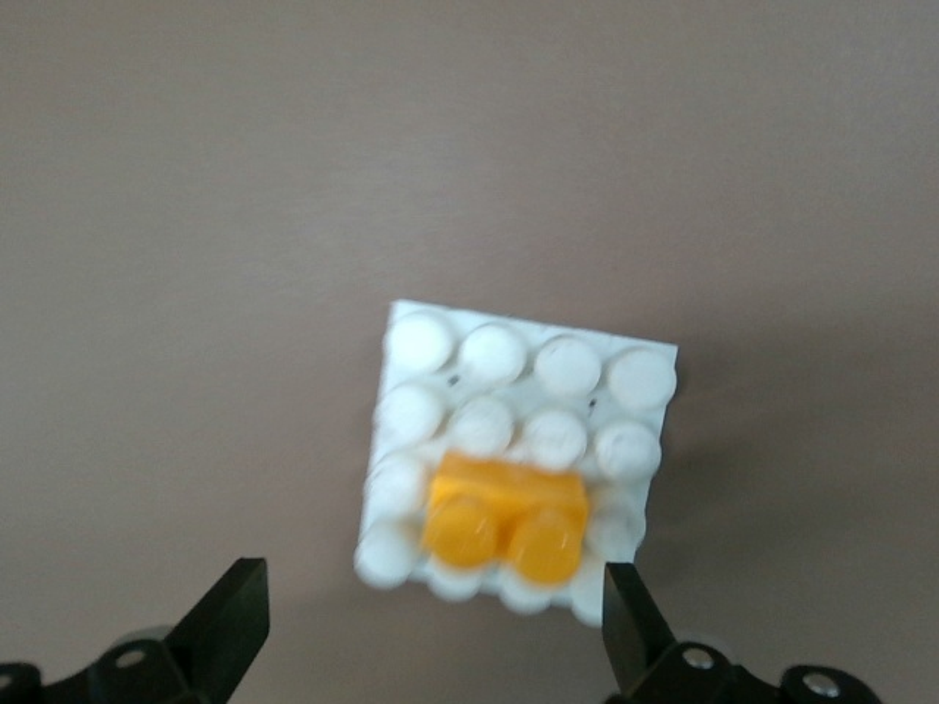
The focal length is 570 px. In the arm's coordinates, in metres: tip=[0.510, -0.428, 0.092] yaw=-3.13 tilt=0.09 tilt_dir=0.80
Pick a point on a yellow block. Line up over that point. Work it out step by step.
Yellow block: pixel (493, 509)
Where the gripper would land: (454, 504)
Error right in the picture ≈ 0.015 m
Error up in the picture ≈ -0.004 m
Picture right, in the arm's axes = (cos(yaw), sin(yaw)) = (cos(-3.13), sin(-3.13)) = (-1.000, -0.012)
Picture up, in the arm's axes = (-sin(yaw), cos(yaw)) = (0.012, -1.000)
Move = error right * picture right + error up * picture up = 0.015 * (-1.000, -0.012) + (-0.004) * (0.012, -1.000) = (-0.015, 0.004) m
Goal = tip + move = (0.510, -0.428) + (-0.015, 0.004) = (0.495, -0.424) m
Distance to move = sqrt((-0.015)^2 + 0.004^2) = 0.016 m
Lined up before the move (within 0.02 m)? 0.016 < 0.02, so yes
